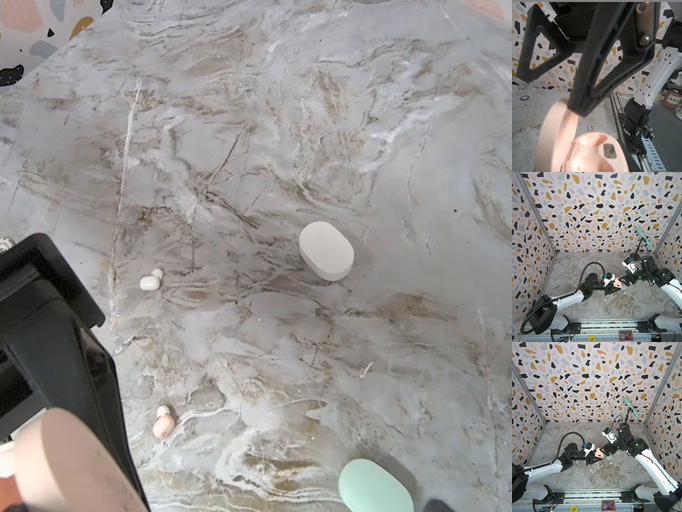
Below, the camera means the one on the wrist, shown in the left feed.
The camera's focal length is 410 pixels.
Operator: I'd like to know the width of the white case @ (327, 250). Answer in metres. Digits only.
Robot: 0.061
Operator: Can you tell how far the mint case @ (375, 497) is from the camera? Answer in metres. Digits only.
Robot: 0.321
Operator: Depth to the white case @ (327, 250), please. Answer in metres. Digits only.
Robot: 0.401
